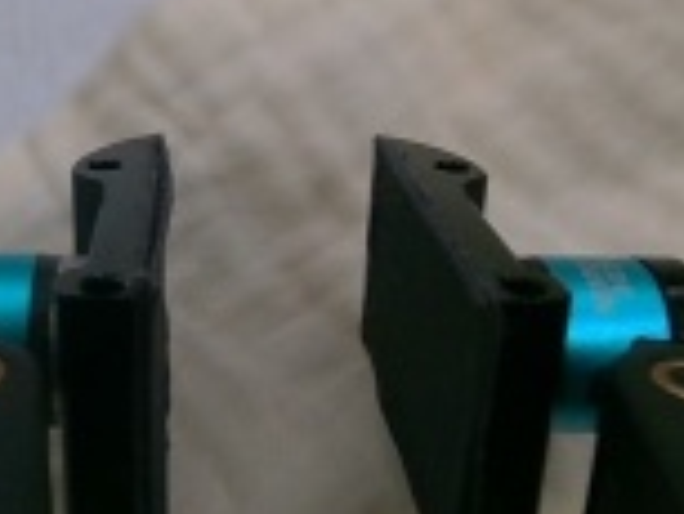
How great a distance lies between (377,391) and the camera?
0.105 m

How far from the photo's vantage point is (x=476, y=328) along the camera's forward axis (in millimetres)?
79

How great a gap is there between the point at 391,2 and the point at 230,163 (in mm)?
43

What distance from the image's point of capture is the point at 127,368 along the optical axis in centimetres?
7.5

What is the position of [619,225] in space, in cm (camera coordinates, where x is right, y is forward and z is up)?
(3.5, 13.3, 0.4)

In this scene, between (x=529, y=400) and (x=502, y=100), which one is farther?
(x=502, y=100)

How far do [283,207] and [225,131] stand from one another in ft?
0.043

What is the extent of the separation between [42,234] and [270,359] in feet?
0.097

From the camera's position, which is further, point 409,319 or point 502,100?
point 502,100

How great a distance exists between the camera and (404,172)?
9.9 centimetres

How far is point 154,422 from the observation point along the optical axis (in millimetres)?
78

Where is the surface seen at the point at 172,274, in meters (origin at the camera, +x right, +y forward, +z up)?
(-0.020, 0.114, -0.002)

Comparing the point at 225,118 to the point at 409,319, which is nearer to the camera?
the point at 409,319

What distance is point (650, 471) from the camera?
0.069m

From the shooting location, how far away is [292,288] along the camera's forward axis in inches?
4.58

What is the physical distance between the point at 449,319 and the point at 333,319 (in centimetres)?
3.2

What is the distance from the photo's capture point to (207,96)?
0.419 ft

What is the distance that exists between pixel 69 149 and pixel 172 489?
0.151 feet

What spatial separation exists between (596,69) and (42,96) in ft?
0.272

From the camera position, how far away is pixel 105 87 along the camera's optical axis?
0.127 m

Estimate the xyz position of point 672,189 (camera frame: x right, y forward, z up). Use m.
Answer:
(0.044, 0.139, 0.009)
